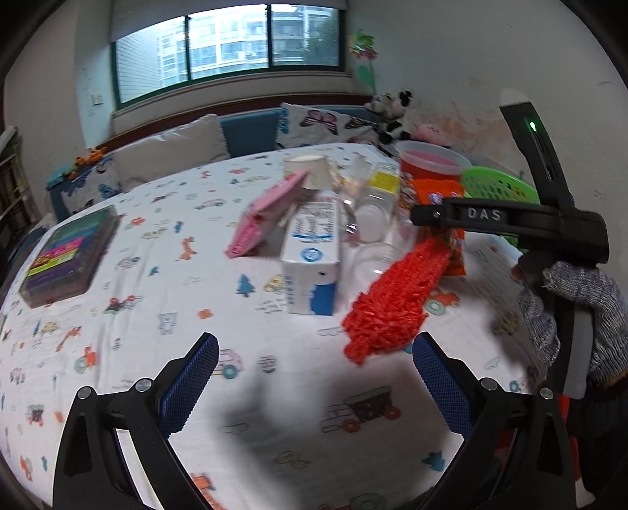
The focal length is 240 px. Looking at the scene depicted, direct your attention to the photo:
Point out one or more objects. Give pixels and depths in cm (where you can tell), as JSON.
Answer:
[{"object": "paper cup", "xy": [310, 170]}, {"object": "milk carton", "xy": [312, 255], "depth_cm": 17.0}, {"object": "pink carton", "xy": [267, 215], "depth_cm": 19.0}]

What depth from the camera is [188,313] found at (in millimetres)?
208

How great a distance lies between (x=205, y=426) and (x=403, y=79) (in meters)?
1.809

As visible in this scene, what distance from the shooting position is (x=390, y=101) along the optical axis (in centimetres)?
118.5

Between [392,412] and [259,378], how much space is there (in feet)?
0.331

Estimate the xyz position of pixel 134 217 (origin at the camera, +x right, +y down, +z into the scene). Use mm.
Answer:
(-340, -94, 362)

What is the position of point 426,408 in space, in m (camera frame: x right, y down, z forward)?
(0.083, 0.103, 0.141)

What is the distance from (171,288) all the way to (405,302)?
23.2 centimetres

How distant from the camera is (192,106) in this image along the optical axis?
1.374 m

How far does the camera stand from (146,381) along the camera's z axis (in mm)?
65

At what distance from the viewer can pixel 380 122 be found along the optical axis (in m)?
1.287

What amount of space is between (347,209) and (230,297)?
0.144m

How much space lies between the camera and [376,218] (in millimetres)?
251

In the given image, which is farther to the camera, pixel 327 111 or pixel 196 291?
pixel 327 111

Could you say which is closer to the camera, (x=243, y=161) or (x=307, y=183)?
(x=307, y=183)

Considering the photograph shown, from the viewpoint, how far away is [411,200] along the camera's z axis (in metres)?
0.246

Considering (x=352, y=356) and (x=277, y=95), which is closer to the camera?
(x=352, y=356)

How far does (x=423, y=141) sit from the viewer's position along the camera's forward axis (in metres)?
1.105
